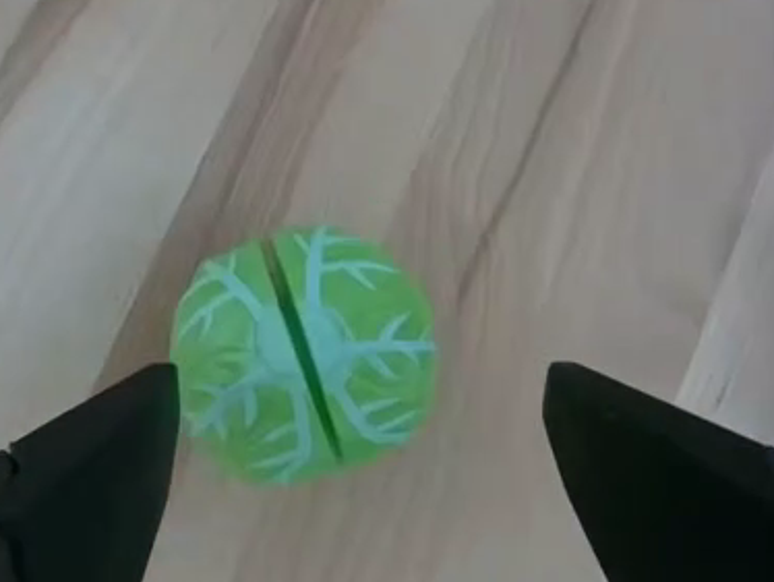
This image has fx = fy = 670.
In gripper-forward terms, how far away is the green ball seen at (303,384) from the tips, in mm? 6 millimetres forward.
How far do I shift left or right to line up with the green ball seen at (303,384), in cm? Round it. Should be 1 centimetre to the left.
